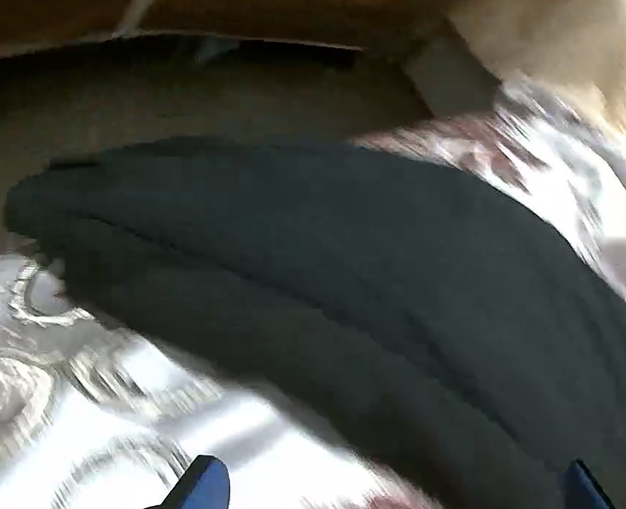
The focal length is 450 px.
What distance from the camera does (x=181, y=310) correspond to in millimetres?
140

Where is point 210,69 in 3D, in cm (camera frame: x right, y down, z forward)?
(-19.9, -34.7, 77.7)

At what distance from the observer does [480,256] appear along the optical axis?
8.08 inches

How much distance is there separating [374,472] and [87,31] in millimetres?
586

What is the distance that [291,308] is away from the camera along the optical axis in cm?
14.8

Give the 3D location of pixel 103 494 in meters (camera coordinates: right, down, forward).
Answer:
(-0.055, 0.055, 0.091)

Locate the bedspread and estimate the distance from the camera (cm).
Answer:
(39, 429), 10.0 cm

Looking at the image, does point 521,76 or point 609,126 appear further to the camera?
point 521,76

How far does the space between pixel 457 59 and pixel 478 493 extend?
112.4cm

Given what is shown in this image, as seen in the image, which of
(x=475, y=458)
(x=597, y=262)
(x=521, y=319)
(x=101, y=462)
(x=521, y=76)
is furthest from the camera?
(x=521, y=76)

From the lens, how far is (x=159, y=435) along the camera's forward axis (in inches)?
4.29

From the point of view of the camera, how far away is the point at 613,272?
345mm

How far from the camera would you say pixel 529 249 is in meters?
0.23

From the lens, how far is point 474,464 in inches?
5.01

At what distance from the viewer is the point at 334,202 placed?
0.20 metres

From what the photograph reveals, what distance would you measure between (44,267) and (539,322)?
0.726 feet

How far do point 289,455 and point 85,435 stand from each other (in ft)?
0.19

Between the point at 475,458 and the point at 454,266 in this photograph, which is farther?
the point at 454,266
